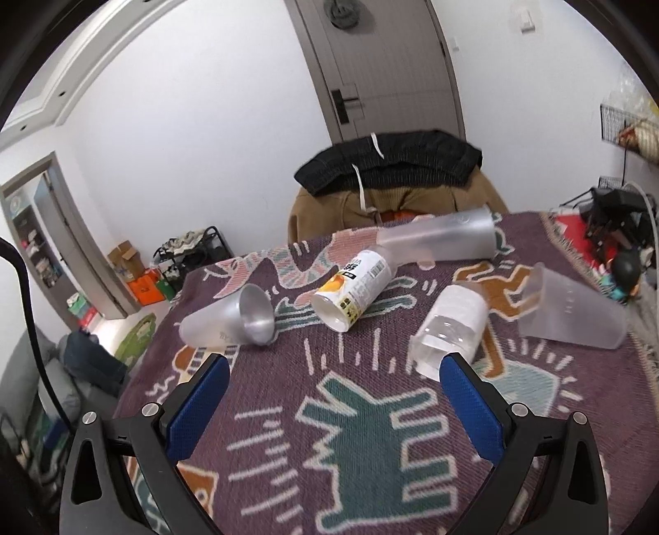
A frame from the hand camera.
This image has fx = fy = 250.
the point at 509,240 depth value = 0.4 metres
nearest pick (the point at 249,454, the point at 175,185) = the point at 249,454
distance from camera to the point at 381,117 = 1.3 metres
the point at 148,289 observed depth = 2.0 metres
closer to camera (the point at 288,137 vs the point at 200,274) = the point at 200,274
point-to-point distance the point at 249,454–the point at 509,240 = 0.5 metres
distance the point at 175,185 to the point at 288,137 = 1.0 metres
